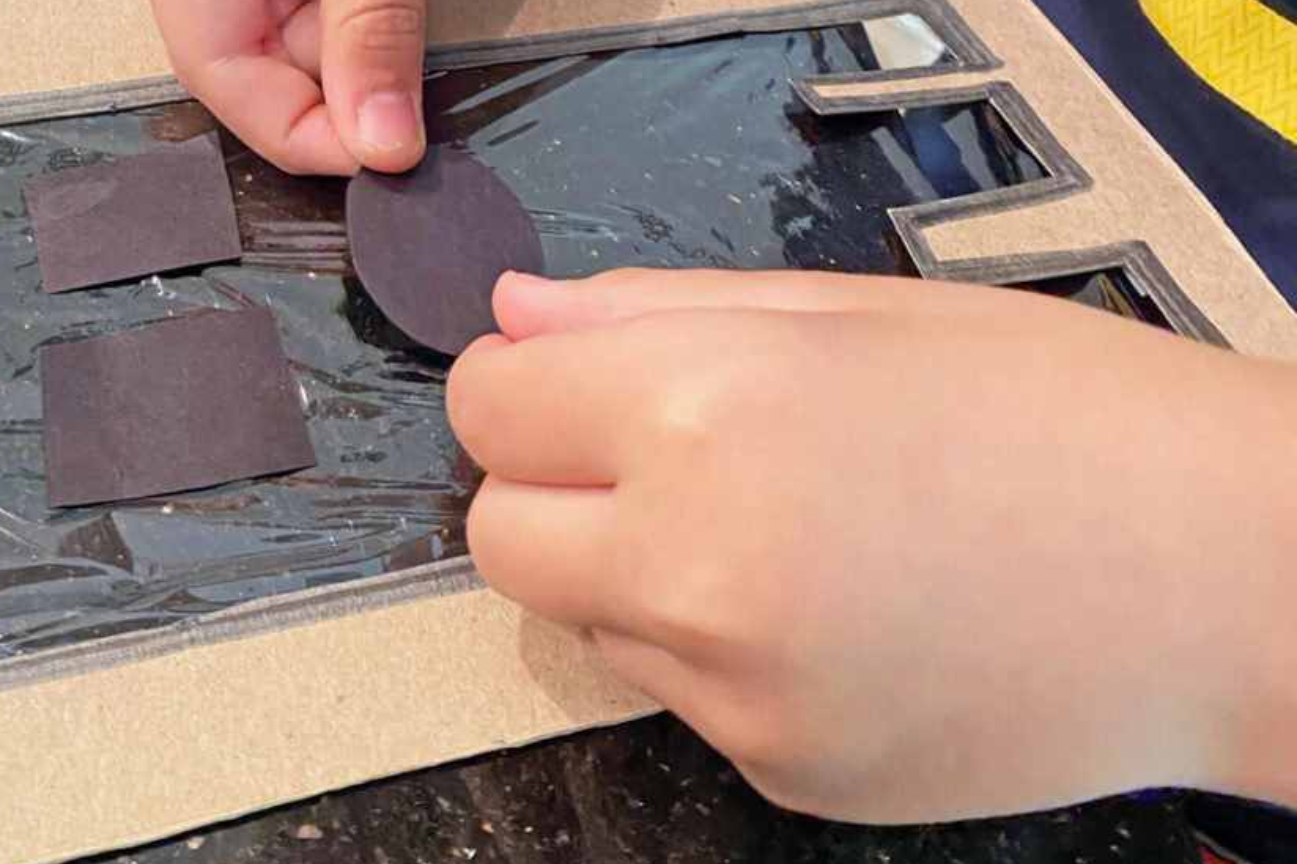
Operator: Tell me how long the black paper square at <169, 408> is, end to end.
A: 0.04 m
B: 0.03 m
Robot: A
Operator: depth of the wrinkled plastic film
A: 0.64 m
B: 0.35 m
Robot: B
